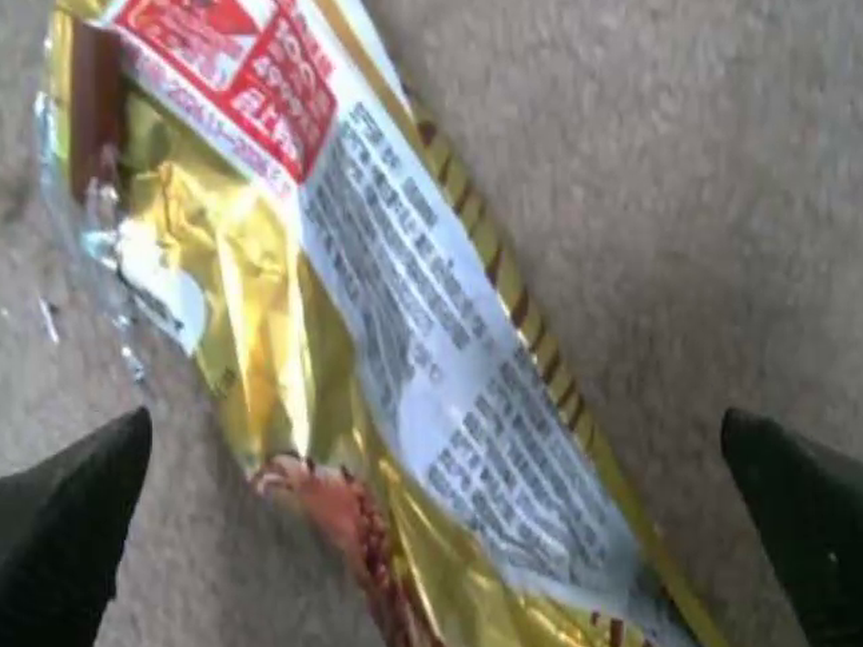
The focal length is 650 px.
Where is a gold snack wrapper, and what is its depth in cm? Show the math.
Pixel: (290, 219)
Opposite edges: (283, 500), (553, 339)
Size in pixels = √((553 − 283)² + (500 − 339)²) = 314 px
Real size ≈ 5.2 cm
Distance = focal length × real size ÷ size in pixels = 650 × 5.2 ÷ 314 = 10.8 cm
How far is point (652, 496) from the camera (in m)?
0.135
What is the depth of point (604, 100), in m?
0.131
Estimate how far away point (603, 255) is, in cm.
13.2
